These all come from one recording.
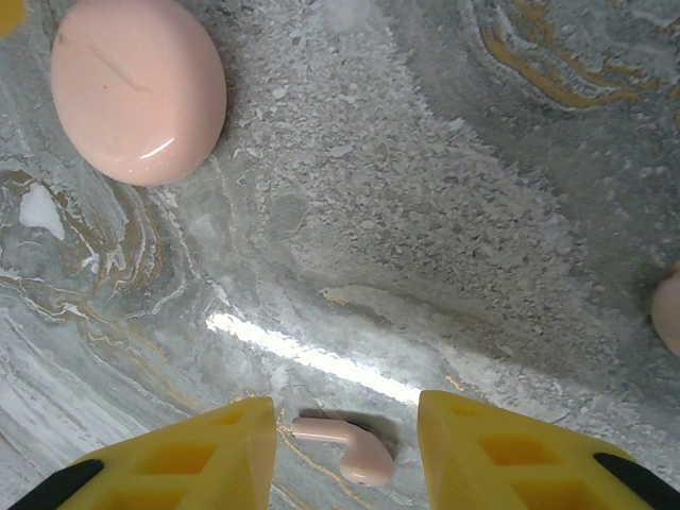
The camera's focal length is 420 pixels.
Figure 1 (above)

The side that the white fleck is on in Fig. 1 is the left.
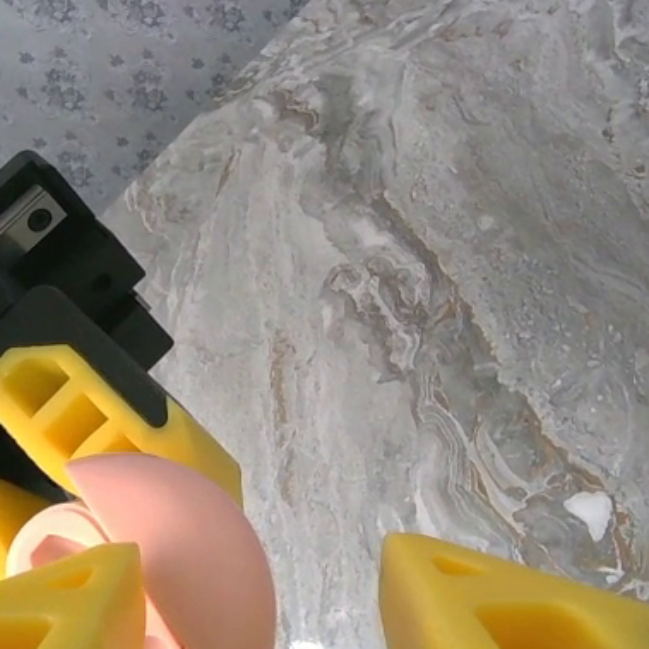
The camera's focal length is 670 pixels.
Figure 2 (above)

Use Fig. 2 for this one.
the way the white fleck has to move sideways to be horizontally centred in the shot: left.
